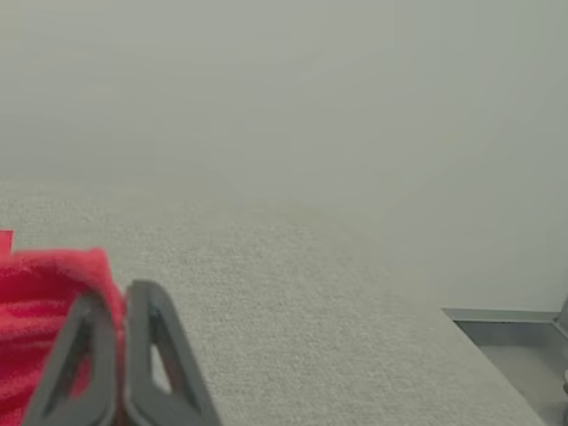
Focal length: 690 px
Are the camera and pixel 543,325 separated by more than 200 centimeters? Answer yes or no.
no

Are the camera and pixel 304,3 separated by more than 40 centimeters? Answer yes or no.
yes

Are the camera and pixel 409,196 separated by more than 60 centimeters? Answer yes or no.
yes

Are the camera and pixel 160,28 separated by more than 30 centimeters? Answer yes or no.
yes

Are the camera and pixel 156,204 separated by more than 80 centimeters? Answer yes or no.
no

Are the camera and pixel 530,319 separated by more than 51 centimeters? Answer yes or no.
yes

